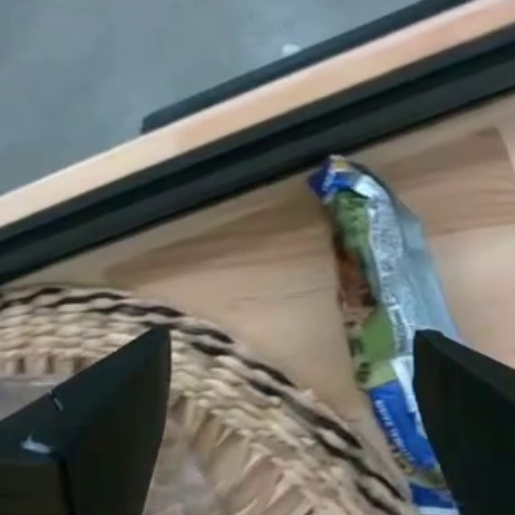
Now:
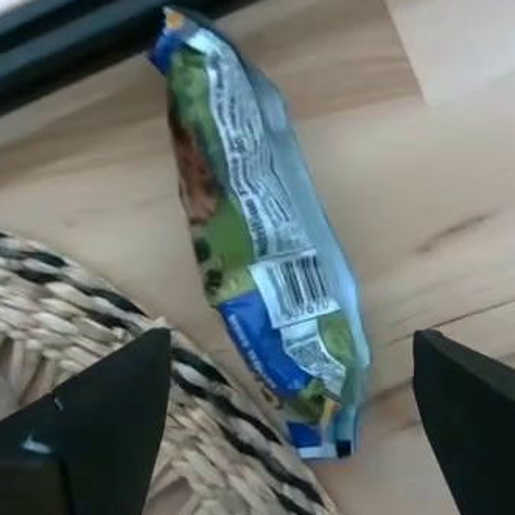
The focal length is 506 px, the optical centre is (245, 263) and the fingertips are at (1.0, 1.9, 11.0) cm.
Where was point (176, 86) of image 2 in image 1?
[341, 218]
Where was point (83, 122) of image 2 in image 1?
[248, 227]
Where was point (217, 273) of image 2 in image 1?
[366, 364]
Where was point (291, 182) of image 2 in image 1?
[423, 291]
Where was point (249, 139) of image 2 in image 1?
[394, 259]
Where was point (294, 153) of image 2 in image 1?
[426, 266]
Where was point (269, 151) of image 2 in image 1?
[407, 266]
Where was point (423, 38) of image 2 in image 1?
out of view
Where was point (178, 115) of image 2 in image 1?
[341, 241]
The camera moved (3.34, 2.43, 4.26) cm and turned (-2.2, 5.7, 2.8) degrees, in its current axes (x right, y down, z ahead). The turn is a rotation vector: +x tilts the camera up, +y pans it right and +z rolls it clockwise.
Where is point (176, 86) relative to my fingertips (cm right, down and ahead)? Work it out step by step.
In image 1: (341, 218)
Lens distortion: small
With the camera's turn undone = (341, 218) rotated by (2.2, -5.7, -2.8) degrees = (287, 196)
Shift in x = 287 - 176 = 111 px
Pixels from centre = 287 - 245 = 42 px
Depth = (focal length * move right - pixels from centre * move ahead) / shift = (506 * 3.34 - 42 * 4.26) / 111 = (1690.04 - 178.92) / 111 = 1511.12 / 111 = 13.6 cm
Right of the camera = (x - centre x) * depth / focal length = (176 - 245) * 13.6 / 506 = -1.9 cm
Down from the camera = (y - centre y) * depth / focal length = (86 - 263) * 13.6 / 506 = -4.8 cm
From the fingertips = (right, down, depth) - fingertips = (-1.9, -4.8, 13.6) - (1.0, 1.9, 11.0) = (-2.9, -6.7, 2.6) cm
Between the fingers? no
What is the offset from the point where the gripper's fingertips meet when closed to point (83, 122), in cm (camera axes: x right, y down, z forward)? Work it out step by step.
In image 1: (248, 227)
Lens distortion: small
With the camera's turn undone = (248, 227) rotated by (2.2, -5.7, -2.8) degrees = (195, 208)
Shift in x = 195 - 83 = 112 px
Pixels from centre = 195 - 245 = -50 px
Depth = (focal length * move right - pixels from centre * move ahead) / shift = (506 * 3.34 - (-50) * 4.26) / 112 = (1690.04 - (-213)) / 112 = 1903.04 / 112 = 17.0 cm
Right of the camera = (x - centre x) * depth / focal length = (83 - 245) * 17.0 / 506 = -5.4 cm
Down from the camera = (y - centre y) * depth / focal length = (122 - 263) * 17.0 / 506 = -4.7 cm
From the fingertips = (right, down, depth) - fingertips = (-5.4, -4.7, 17.0) - (1.0, 1.9, 11.0) = (-6.4, -6.6, 6.0) cm
Between the fingers? no
